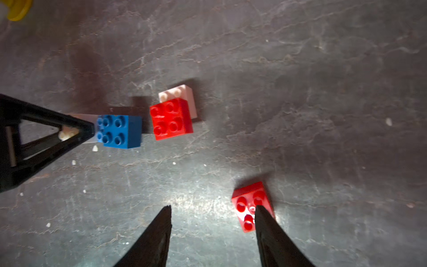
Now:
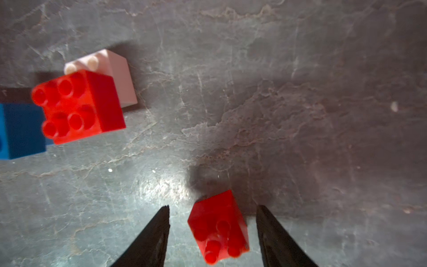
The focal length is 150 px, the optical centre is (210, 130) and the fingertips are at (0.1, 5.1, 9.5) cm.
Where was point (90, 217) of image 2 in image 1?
[156, 197]
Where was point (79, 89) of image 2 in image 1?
[176, 108]
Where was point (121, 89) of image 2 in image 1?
[190, 108]
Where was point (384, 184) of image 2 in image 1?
[387, 182]
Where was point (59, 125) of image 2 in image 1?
[163, 128]
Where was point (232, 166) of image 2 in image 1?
[263, 163]
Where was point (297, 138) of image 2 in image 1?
[313, 144]
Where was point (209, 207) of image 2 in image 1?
[245, 192]
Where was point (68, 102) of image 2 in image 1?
[169, 116]
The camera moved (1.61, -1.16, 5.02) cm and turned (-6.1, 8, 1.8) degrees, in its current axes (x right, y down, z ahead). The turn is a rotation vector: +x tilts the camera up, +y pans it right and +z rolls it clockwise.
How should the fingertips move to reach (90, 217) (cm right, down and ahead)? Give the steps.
In image 1: (156, 197)
Lens distortion: small
Without the rotation = (156, 197) rotated by (6.1, -8, -1.8) degrees = (136, 184)
Shift in x = 136 - 90 = 46 px
Pixels from centre = 136 - 210 = -74 px
Depth = (focal length * move right - pixels from centre * move ahead) / shift = (150 * 1.61 - (-74) * 5.02) / 46 = (241.5 - (-371.48)) / 46 = 612.98 / 46 = 13.3 cm
Right of the camera ≈ -10.7 cm
Down from the camera ≈ 7.2 cm
From the fingertips = (right, down, depth) - fingertips = (-10.7, 7.2, 13.3) - (0.1, 5.1, 9.5) = (-10.8, 2.1, 3.8) cm
Would closing now pinch that exact spot? no
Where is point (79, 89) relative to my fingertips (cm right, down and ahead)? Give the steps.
In image 1: (176, 108)
Lens distortion: small
Without the rotation = (176, 108) rotated by (6.1, -8, -1.8) degrees = (151, 91)
Shift in x = 151 - 79 = 72 px
Pixels from centre = 151 - 210 = -59 px
Depth = (focal length * move right - pixels from centre * move ahead) / shift = (150 * 1.61 - (-59) * 5.02) / 72 = (241.5 - (-296.18)) / 72 = 537.68 / 72 = 7.5 cm
Right of the camera = (x - centre x) * depth / focal length = (79 - 210) * 7.5 / 150 = -6.5 cm
Down from the camera = (y - centre y) * depth / focal length = (89 - 130) * 7.5 / 150 = -2.0 cm
From the fingertips = (right, down, depth) - fingertips = (-6.5, -2.0, 7.5) - (0.1, 5.1, 9.5) = (-6.6, -7.1, -2.0) cm
Would closing now pinch that exact spot? no
